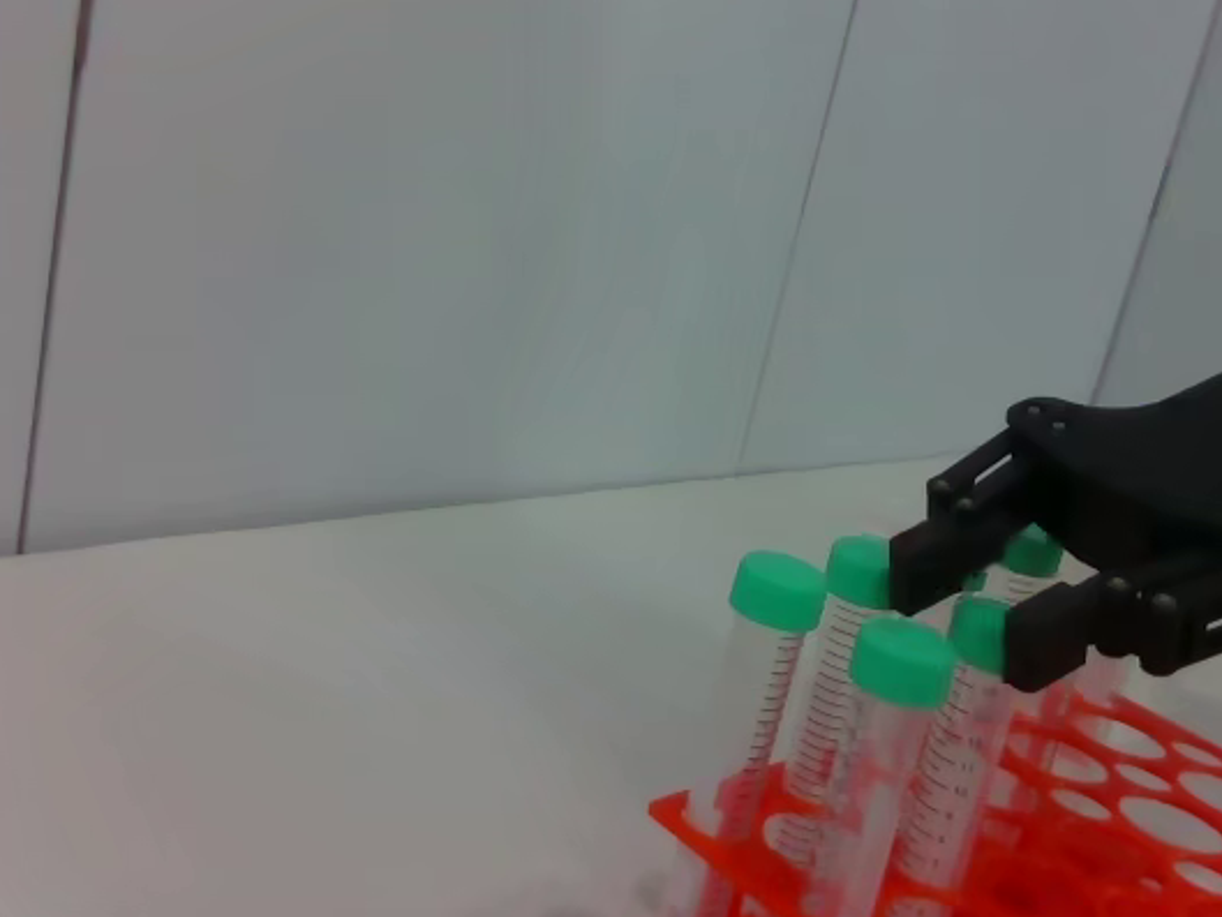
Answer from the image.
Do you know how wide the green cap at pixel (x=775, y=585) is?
Approx. 0.8 inches
